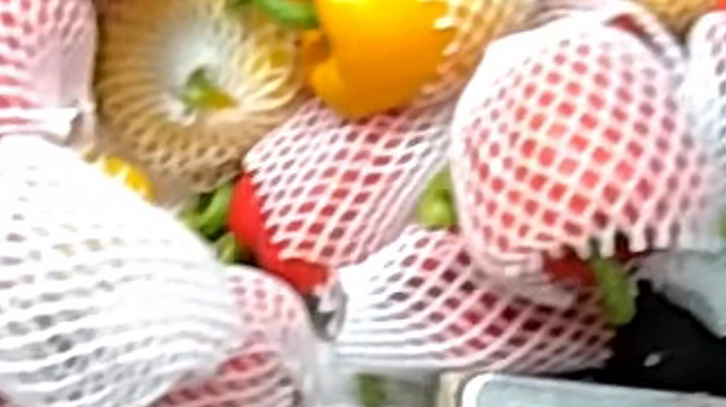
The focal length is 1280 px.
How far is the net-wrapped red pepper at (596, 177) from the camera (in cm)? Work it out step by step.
Opposite edges: (604, 0), (604, 317)
Actual span ~ 13.1 cm
Span in the image = 317 - 0 = 317 px
Distance from the camera = focal length * actual span / span in the image = 1280 * 13.1 / 317 = 52.9 cm
